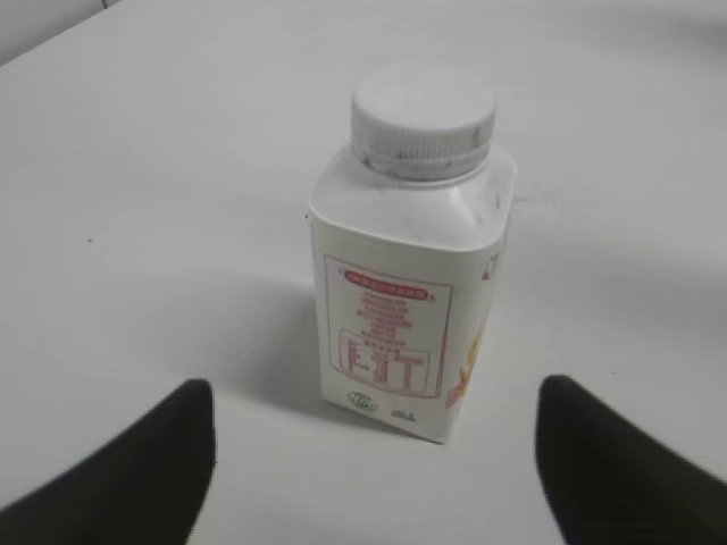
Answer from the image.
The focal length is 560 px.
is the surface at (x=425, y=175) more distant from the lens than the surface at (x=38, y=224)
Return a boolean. false
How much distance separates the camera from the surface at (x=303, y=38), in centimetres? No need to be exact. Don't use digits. forty-five centimetres
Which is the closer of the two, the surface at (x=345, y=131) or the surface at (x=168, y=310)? the surface at (x=168, y=310)
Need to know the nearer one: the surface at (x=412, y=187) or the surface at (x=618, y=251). the surface at (x=412, y=187)
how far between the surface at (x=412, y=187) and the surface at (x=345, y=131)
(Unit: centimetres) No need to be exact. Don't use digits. twenty-three centimetres
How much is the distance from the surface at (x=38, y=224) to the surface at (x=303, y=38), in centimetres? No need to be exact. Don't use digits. twenty-six centimetres
